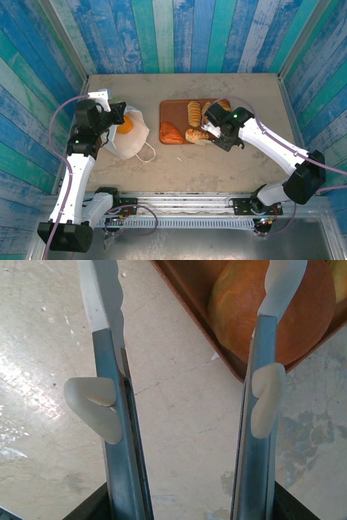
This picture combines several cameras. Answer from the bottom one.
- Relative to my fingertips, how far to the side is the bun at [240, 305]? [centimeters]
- Right 3.3 cm
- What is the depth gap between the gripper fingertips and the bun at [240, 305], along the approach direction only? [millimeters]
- 117 mm
